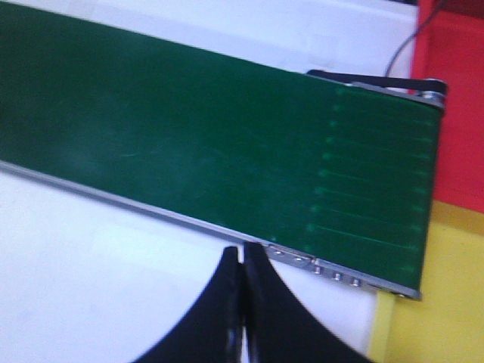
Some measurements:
How far up or down in the gripper frame must the TCP shift to be aligned with the yellow tray located at [443, 302]?
(A) down: 150 mm
(B) up: 150 mm
(A) down: 150 mm
sideways move needed to align with the yellow tray located at [443, 302]?
(A) right: 173 mm
(B) left: 173 mm
(A) right: 173 mm
Estimate the distance between the fingertips and the red tray located at [457, 106].
(A) 221 mm
(B) 362 mm
(C) 593 mm
(D) 135 mm
(B) 362 mm
depth of the yellow tray located at [443, 302]
(A) 327 mm
(B) 608 mm
(A) 327 mm
